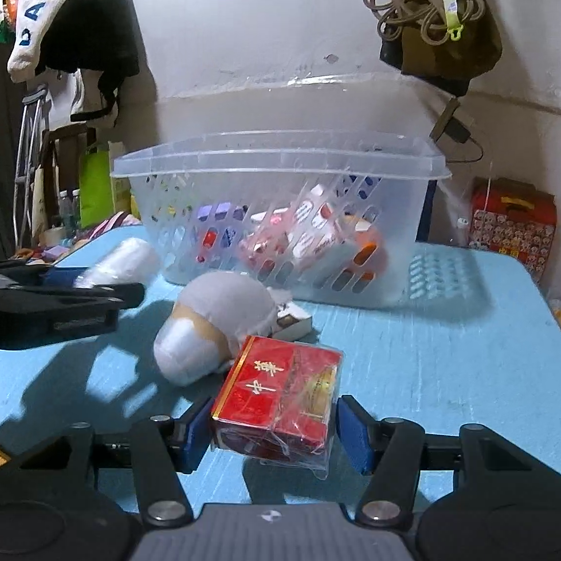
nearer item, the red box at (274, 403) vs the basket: the red box
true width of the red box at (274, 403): 0.04 m
